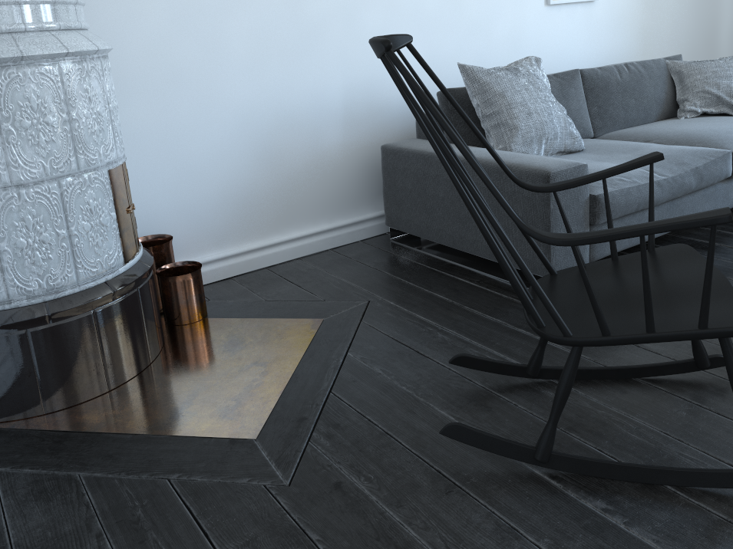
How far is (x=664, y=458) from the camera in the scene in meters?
1.64

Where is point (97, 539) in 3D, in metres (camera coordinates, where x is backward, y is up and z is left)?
(-1.53, -0.57, 0.58)

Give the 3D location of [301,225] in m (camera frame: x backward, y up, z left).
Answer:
(-3.18, 0.23, 0.31)

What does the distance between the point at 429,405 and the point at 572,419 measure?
378mm

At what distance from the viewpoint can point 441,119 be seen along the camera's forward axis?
139 cm

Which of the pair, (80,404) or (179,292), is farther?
(179,292)

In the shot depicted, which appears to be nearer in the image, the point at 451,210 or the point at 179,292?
the point at 179,292

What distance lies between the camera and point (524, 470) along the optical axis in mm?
1636

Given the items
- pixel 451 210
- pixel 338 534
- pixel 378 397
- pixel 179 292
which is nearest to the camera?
pixel 338 534

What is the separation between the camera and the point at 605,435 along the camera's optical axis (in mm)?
1732

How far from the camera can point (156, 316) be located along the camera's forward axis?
235 cm

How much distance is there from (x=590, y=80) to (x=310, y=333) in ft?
7.14

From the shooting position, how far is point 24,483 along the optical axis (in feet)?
5.71

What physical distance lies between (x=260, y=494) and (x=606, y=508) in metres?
0.76

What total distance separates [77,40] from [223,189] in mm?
1084

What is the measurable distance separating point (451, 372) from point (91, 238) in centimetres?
115

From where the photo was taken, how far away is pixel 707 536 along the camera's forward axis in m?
1.41

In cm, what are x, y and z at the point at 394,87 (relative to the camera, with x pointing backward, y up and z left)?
(-328, 93, -14)

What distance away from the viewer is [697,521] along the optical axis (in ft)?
4.74

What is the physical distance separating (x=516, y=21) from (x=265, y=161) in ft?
5.57

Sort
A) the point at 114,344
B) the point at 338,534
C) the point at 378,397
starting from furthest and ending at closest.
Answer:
the point at 114,344 → the point at 378,397 → the point at 338,534

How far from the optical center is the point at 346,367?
216cm

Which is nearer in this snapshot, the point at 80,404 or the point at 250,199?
the point at 80,404
